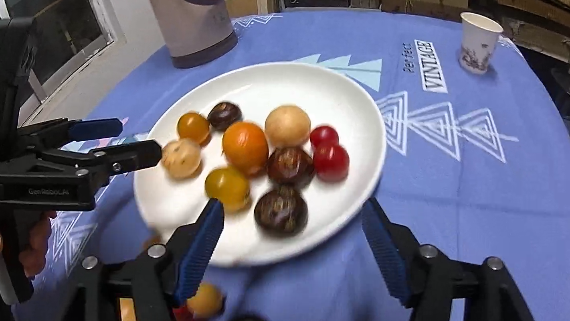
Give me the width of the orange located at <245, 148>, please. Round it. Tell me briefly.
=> Somewhere near 4cm.
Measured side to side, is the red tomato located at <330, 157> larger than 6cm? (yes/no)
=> No.
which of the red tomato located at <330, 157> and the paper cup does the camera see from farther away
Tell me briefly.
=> the paper cup
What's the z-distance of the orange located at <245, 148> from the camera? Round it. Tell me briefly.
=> Somewhere near 20cm.
